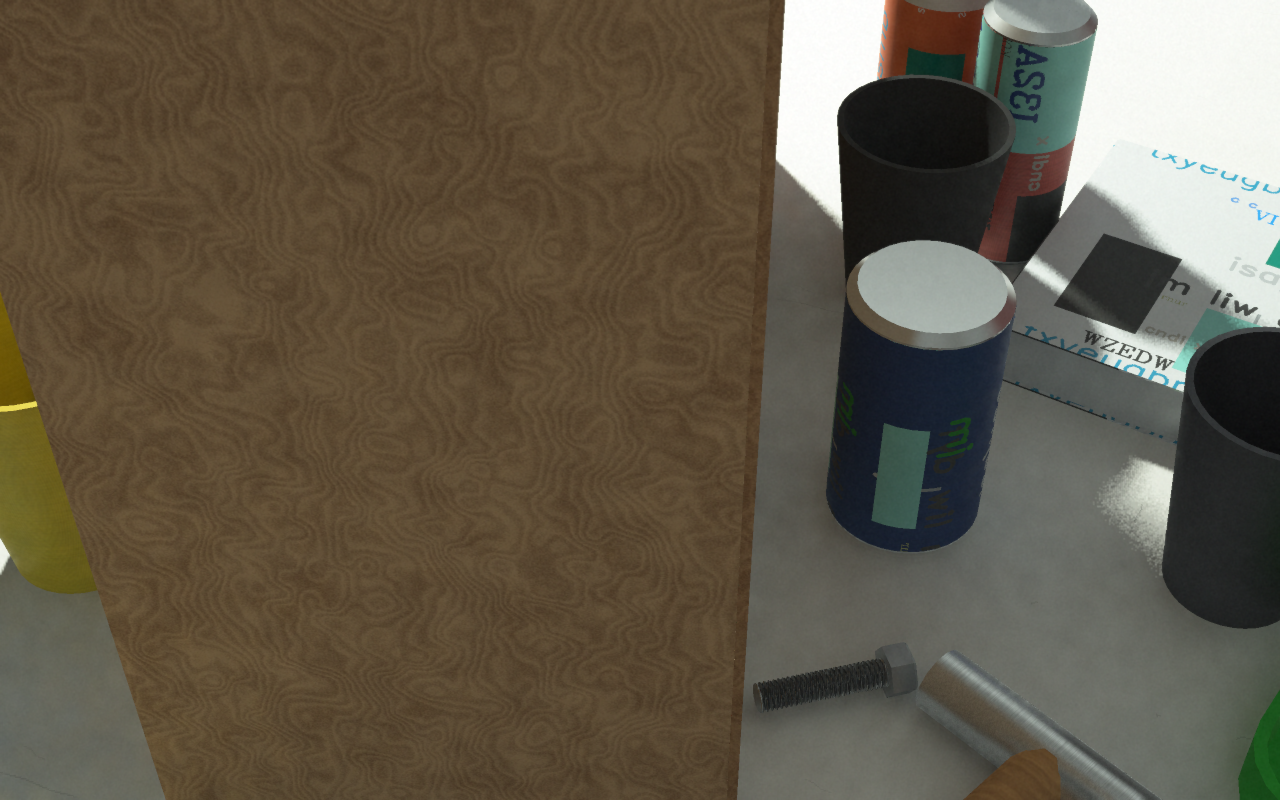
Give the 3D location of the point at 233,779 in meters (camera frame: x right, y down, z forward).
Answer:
(-0.141, 0.131, 0.592)

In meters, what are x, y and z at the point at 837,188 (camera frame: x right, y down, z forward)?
(0.107, -0.114, 0.924)

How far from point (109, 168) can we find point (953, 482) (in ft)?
1.28

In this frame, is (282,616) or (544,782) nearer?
(282,616)

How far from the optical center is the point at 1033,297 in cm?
80.5

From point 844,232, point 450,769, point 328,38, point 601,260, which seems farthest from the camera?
point 844,232

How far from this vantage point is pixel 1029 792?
609mm

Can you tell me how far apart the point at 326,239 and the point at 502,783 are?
23.0 centimetres

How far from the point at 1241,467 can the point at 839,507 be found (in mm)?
169

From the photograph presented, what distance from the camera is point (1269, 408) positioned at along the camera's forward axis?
0.69 meters

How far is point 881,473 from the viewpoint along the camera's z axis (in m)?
0.69

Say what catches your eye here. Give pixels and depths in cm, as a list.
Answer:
- cup [924,140]: 83.2 cm
- can [1043,108]: 80.6 cm

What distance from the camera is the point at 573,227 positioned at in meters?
0.42

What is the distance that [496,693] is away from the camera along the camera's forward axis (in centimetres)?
54.7

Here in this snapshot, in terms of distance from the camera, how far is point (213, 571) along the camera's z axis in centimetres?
51.8

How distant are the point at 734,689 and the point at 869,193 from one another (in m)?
0.31

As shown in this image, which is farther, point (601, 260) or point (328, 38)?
point (601, 260)

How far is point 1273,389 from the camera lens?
0.69 meters
